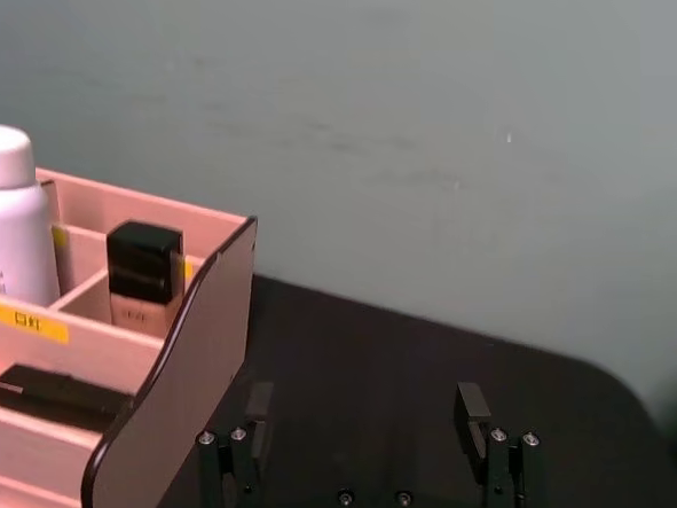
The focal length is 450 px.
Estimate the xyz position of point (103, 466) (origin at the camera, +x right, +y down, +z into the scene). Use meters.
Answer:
(-0.104, 0.094, 0.199)

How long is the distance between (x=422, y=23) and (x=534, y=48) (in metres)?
0.100

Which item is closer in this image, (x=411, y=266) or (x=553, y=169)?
(x=553, y=169)

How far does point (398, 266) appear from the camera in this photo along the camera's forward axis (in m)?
0.501

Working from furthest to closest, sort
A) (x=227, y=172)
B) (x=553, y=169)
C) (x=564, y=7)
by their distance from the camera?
(x=227, y=172), (x=553, y=169), (x=564, y=7)

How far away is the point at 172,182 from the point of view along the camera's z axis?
517 millimetres

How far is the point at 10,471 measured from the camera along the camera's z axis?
0.224m

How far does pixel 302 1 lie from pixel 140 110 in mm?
212

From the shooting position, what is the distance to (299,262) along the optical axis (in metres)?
0.525

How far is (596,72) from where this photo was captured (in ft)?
1.257

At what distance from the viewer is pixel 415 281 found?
50.4 cm

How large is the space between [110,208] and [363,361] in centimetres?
25.1

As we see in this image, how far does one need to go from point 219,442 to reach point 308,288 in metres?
0.401

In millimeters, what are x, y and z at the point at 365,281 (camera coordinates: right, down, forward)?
(32, 32, 517)

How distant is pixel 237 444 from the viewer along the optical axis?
13.4 centimetres

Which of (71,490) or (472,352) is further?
(472,352)

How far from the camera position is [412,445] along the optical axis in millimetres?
343

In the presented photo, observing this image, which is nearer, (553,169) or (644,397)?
(553,169)

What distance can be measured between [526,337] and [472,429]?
0.401m

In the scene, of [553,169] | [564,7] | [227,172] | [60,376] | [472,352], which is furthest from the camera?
[227,172]

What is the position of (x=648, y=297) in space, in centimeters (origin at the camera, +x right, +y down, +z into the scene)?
(31.9, 4.5, 45.6)

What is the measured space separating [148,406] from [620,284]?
1.479 ft

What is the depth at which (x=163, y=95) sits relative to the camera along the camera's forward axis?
47.6cm
